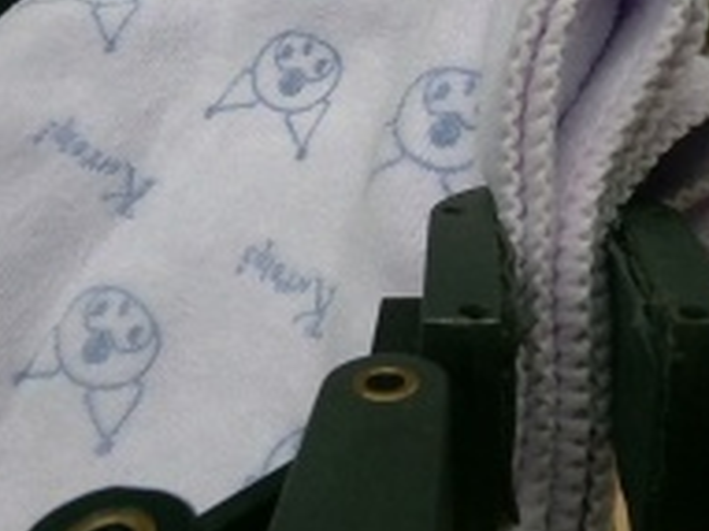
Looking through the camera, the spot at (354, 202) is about 5.3 inches away.
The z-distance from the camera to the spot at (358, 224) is 5.1 inches.
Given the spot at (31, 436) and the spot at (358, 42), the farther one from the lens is the spot at (358, 42).
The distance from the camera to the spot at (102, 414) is 5.0 inches.
